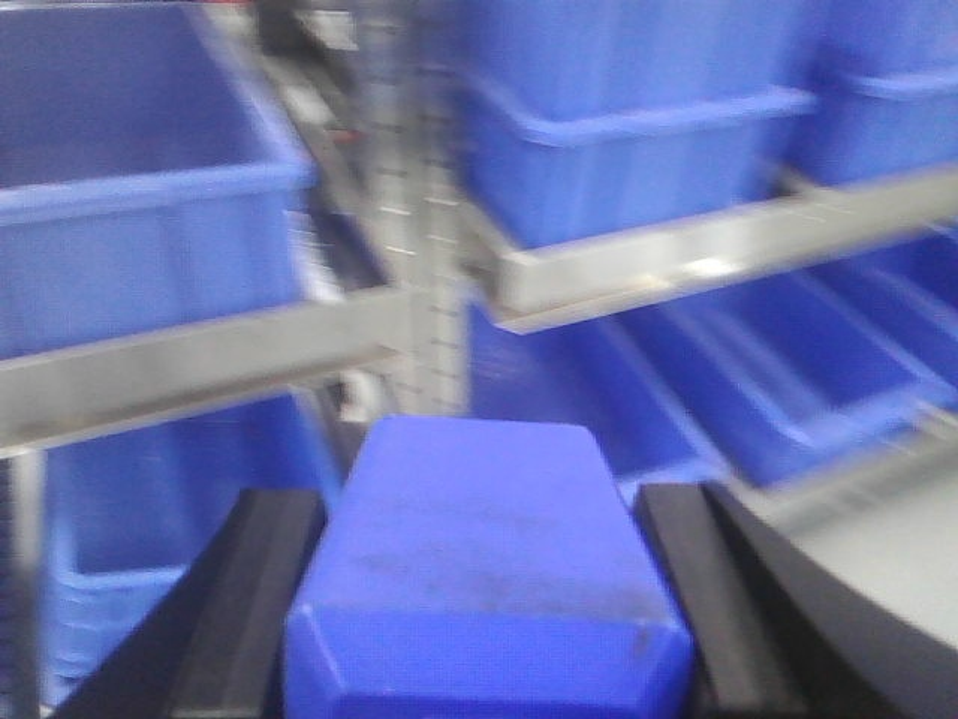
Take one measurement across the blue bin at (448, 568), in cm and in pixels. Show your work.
True span ≈ 4.2 cm
Endpoints: (310, 568), (654, 568)
Span in pixels = 654 - 310 = 344 px
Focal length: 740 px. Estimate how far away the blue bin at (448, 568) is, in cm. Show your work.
Distance from the camera = focal length * true span / span in pixels = 740 * 4.2 / 344 = 9.0 cm
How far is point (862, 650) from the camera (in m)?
0.072
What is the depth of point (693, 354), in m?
1.485
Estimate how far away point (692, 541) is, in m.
0.100
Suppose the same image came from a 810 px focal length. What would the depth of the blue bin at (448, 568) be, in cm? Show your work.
Distance from the camera = focal length * true span / span in pixels = 810 * 4.2 / 344 = 9.9 cm
